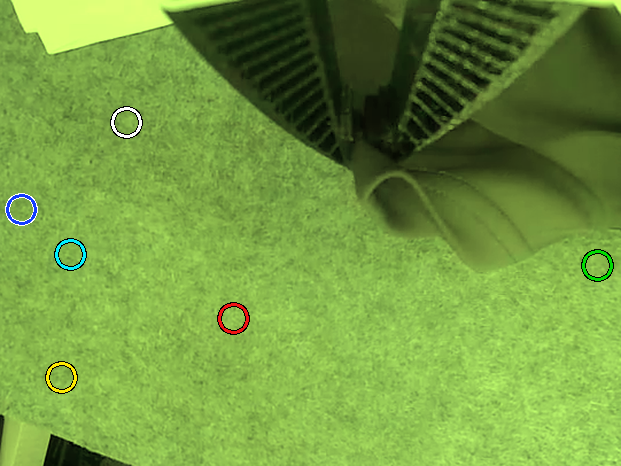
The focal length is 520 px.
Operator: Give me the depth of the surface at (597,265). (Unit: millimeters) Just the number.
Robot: 234
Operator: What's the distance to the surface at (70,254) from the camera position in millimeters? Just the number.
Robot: 264
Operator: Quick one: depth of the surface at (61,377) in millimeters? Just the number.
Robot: 279
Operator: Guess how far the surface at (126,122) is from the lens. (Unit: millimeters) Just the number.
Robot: 246
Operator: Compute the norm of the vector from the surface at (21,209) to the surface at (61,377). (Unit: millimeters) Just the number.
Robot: 89
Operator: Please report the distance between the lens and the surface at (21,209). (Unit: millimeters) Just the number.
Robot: 262
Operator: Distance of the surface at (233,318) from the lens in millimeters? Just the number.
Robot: 262
